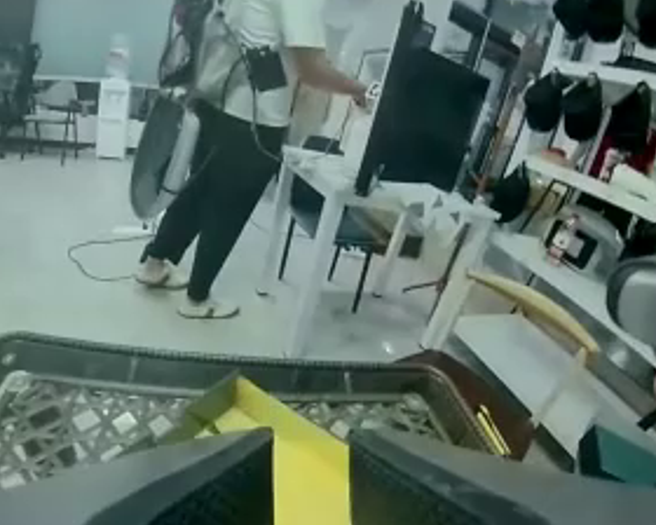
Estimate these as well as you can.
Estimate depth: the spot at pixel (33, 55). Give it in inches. 101.1 inches
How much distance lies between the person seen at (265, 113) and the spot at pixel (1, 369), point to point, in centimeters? 104.1 centimeters
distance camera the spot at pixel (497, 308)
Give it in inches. 86.7 inches
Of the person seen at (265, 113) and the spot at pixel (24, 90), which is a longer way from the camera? The spot at pixel (24, 90)
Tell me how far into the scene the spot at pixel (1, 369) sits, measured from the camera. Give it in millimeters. 299 millimeters
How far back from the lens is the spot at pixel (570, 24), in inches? 43.6 inches
